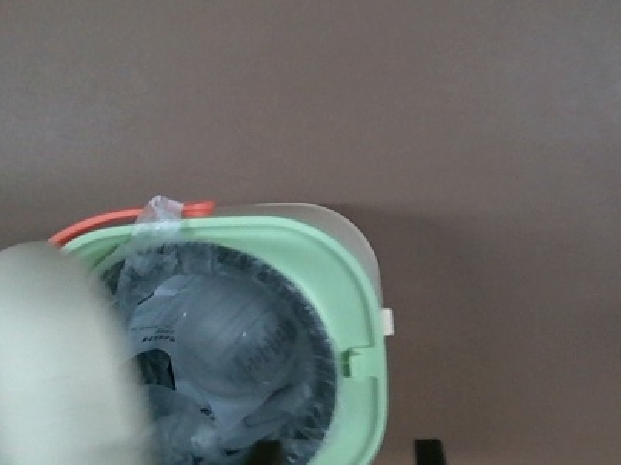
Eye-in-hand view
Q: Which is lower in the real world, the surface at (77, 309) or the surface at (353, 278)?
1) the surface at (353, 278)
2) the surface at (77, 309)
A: 1
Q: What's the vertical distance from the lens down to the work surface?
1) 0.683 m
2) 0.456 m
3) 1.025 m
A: 2
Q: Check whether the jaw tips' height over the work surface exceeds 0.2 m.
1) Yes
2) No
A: 1
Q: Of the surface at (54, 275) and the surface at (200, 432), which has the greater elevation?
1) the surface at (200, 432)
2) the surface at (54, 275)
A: 2
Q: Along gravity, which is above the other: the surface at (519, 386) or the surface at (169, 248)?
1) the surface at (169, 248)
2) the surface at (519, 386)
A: 1
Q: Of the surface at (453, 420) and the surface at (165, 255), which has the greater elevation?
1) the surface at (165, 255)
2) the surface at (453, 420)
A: 1
